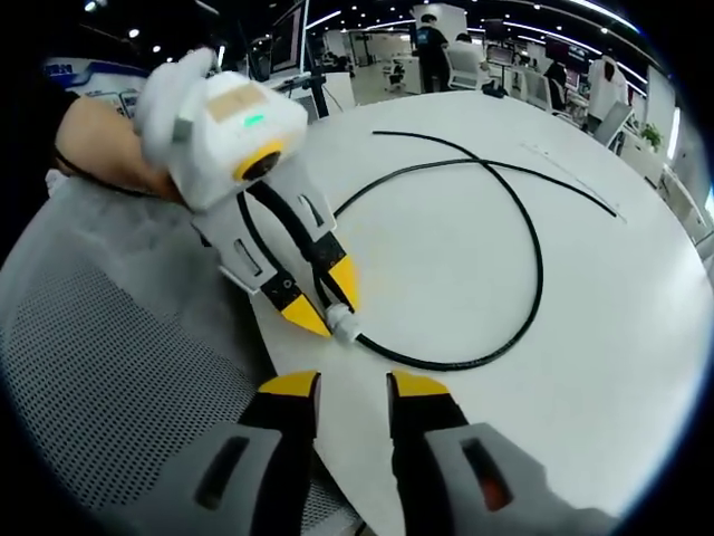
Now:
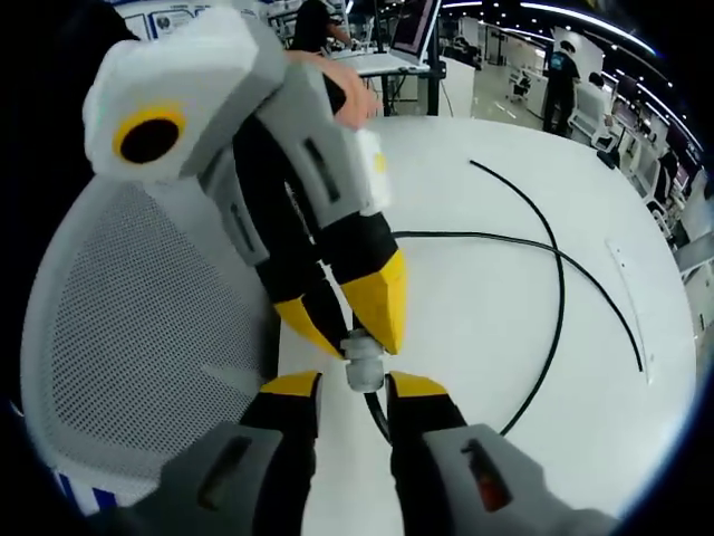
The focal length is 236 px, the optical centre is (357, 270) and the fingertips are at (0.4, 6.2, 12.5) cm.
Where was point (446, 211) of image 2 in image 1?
[368, 172]
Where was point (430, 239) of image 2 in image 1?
[362, 198]
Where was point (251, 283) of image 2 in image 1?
[212, 319]
